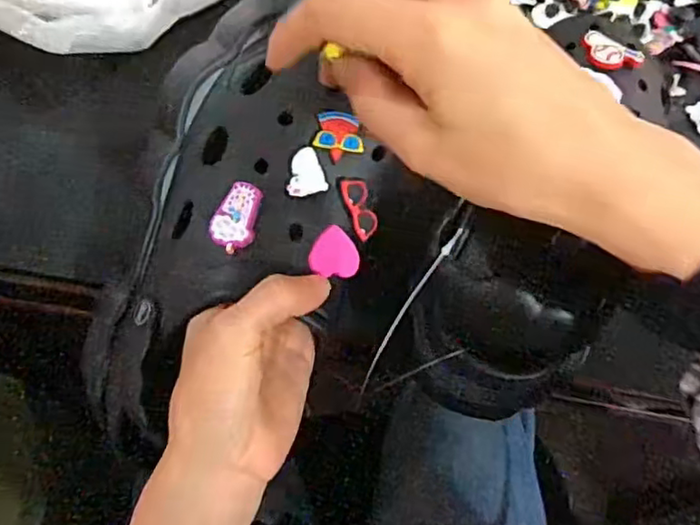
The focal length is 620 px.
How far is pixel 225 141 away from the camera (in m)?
0.305

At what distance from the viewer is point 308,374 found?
314mm

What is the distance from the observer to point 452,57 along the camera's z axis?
200 mm

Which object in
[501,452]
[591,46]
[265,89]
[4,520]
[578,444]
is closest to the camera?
[265,89]

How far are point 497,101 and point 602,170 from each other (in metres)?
0.041

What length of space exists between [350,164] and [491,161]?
0.112 meters

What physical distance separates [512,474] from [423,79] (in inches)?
19.58

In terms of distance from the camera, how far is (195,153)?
0.307 m

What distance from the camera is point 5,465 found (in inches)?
18.92

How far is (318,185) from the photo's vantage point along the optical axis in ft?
0.998

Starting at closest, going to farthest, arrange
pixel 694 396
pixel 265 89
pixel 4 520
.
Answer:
pixel 694 396 → pixel 265 89 → pixel 4 520

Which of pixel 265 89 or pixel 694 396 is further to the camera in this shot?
pixel 265 89

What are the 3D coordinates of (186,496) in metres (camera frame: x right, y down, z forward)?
(-0.072, 0.102, 0.269)

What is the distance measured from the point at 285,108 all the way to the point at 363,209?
63 millimetres

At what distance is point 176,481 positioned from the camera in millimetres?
267

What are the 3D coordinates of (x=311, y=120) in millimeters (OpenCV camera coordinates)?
(-19, -69, 299)

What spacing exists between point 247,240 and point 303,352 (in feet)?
0.209

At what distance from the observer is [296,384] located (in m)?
0.305

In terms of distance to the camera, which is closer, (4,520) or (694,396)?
(694,396)

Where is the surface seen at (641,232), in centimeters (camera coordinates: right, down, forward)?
(9.4, -1.0, 20.3)

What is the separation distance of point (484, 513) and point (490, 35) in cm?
48.1

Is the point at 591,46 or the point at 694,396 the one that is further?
the point at 591,46

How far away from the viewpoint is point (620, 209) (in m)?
0.203
